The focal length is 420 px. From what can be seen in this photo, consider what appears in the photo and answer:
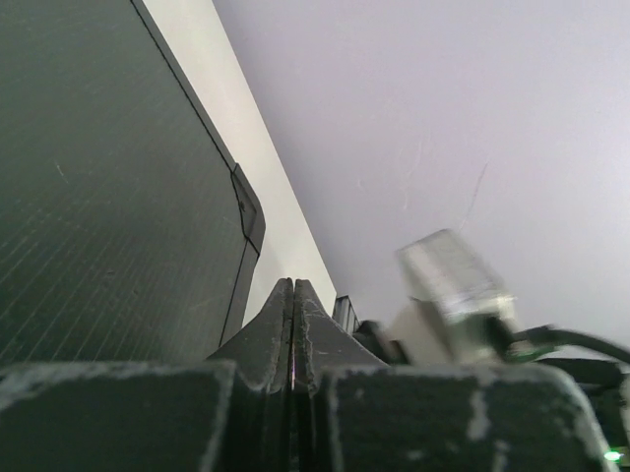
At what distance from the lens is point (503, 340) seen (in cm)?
15.7

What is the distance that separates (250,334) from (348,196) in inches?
26.47

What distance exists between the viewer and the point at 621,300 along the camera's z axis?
752 mm

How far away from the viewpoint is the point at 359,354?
3.35 inches

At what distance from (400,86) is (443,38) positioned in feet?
0.297

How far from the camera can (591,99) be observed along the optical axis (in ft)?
2.122

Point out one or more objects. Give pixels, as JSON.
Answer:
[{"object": "briefcase", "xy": [46, 198]}]

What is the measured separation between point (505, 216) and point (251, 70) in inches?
19.44

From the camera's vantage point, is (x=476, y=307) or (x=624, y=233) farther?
(x=624, y=233)

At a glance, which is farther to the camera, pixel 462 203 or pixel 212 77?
pixel 462 203

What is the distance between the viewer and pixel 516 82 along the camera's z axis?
0.654 m

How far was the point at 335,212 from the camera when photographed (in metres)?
0.769

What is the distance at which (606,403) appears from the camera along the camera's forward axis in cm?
18.5

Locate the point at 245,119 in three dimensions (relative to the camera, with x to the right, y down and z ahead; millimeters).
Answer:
(-93, -155, 560)

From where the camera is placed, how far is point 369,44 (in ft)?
2.181

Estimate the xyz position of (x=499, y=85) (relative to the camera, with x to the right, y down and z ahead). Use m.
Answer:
(0.283, -0.232, 0.659)

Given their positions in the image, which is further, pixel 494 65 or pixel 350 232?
pixel 350 232

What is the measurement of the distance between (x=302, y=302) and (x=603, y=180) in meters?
0.740
